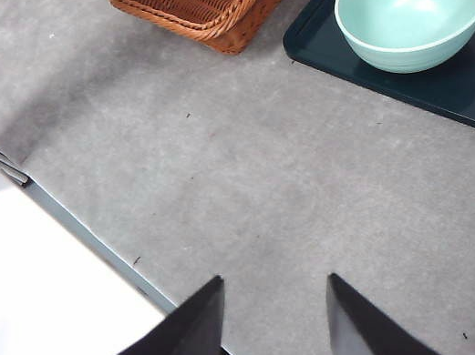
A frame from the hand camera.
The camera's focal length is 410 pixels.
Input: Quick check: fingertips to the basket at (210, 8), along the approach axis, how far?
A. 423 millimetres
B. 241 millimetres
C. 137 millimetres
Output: A
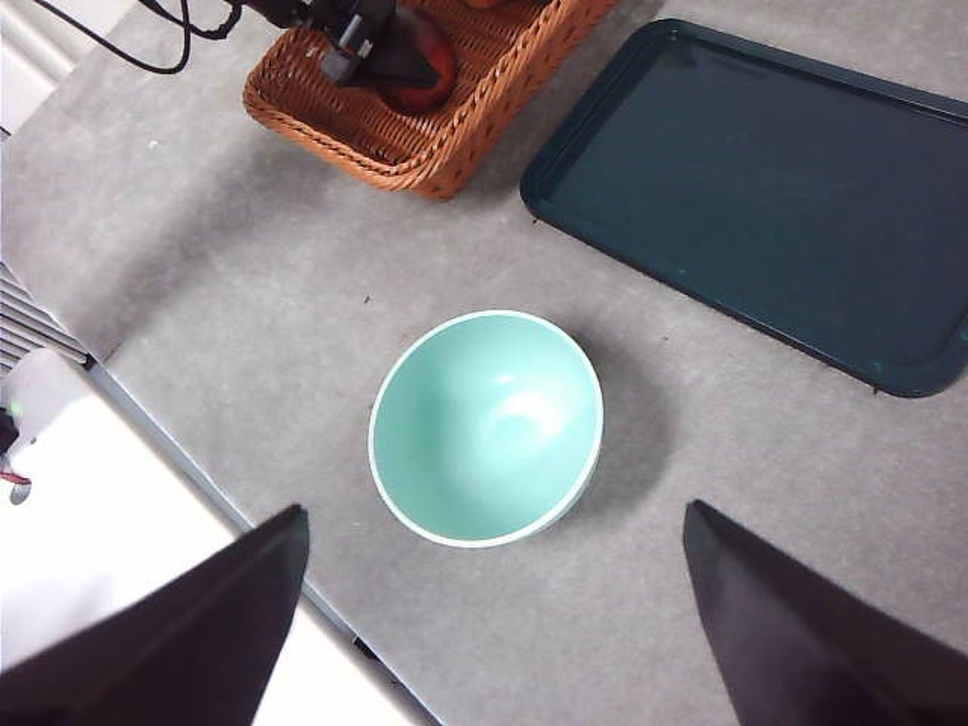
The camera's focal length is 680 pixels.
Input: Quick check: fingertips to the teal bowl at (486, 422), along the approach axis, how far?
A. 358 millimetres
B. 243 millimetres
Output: B
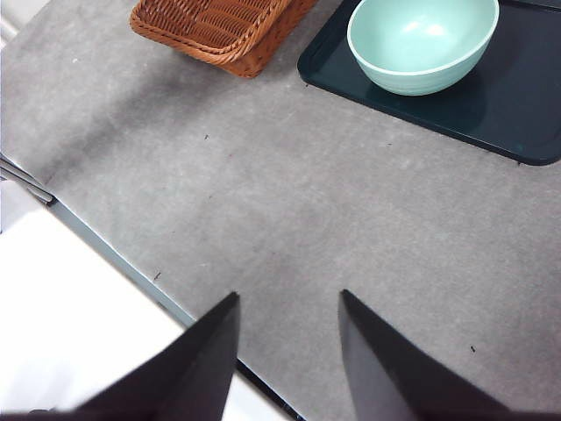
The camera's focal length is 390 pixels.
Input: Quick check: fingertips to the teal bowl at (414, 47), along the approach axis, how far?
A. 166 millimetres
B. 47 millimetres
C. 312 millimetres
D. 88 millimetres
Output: C
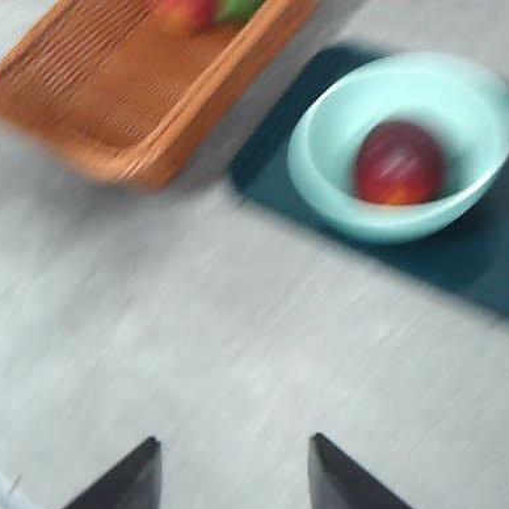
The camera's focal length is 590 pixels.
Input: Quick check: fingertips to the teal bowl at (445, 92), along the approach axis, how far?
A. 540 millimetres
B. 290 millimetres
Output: B
